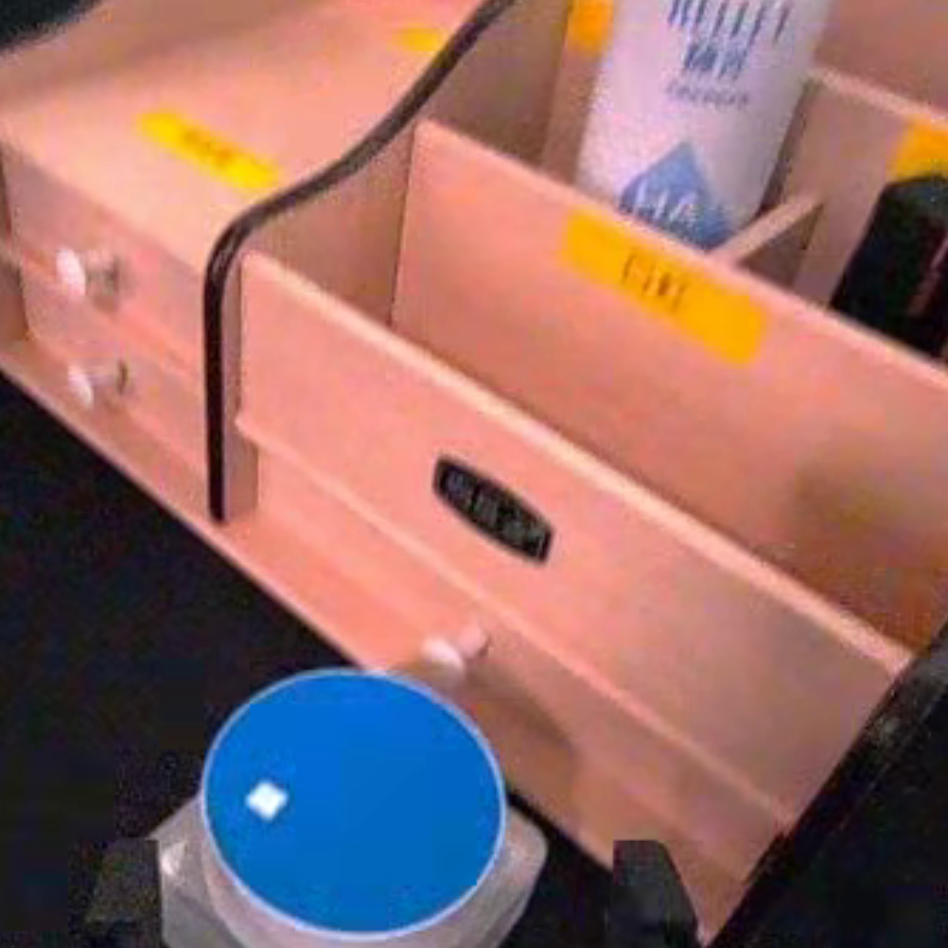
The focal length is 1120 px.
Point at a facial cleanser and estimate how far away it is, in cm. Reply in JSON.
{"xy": [728, 26], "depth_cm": 22.1}
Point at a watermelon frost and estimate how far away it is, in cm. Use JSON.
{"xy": [347, 821], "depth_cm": 19.2}
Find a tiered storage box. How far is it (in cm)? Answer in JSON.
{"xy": [657, 464], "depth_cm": 26.8}
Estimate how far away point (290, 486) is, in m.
0.293
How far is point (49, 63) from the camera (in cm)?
31.5
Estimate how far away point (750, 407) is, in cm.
24.0
